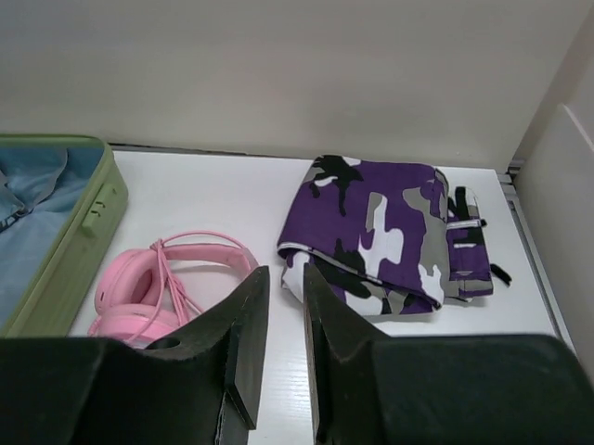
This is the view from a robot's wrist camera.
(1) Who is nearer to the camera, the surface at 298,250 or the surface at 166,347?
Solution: the surface at 166,347
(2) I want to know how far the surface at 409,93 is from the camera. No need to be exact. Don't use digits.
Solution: sixty-one centimetres
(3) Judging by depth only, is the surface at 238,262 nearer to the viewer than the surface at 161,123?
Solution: yep
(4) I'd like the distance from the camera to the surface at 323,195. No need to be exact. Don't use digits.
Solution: sixty centimetres
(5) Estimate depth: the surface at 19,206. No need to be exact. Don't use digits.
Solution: sixty centimetres
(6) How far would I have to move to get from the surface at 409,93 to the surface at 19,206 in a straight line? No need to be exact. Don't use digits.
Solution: sixty-eight centimetres
